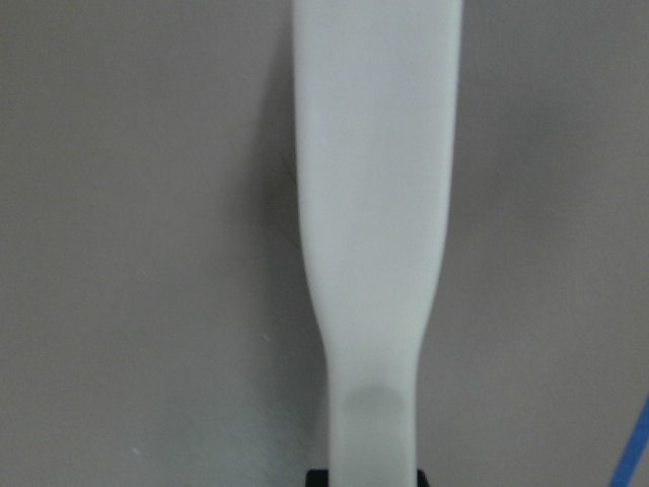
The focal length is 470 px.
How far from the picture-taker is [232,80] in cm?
22.1

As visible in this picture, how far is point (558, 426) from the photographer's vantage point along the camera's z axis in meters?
0.25

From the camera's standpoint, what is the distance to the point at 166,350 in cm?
24.6

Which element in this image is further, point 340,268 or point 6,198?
point 6,198

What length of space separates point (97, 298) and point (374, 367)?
0.546ft

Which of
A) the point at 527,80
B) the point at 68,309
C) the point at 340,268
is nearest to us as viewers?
the point at 340,268

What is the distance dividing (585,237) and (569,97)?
68 mm

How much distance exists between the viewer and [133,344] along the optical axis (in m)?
0.25

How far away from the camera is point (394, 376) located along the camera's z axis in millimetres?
144

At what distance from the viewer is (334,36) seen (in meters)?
0.14

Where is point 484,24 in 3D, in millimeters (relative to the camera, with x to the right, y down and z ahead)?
(72, -99, 214)

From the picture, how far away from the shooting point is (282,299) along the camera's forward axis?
0.24 metres

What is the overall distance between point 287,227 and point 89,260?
0.337 ft

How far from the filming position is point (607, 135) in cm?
22.2

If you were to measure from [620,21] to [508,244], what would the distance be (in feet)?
0.37

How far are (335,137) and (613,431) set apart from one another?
8.97 inches

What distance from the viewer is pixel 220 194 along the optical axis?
9.11 inches

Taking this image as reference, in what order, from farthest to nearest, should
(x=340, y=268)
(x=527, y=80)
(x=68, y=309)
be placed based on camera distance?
(x=68, y=309)
(x=527, y=80)
(x=340, y=268)

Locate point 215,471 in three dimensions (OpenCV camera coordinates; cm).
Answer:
(-6.1, 12.6, 25.8)

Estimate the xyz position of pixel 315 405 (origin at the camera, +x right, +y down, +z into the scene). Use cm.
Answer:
(-0.5, 8.7, 25.0)

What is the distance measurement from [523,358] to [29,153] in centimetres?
26.9

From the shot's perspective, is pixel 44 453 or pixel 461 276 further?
pixel 44 453

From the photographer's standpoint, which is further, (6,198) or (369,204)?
(6,198)
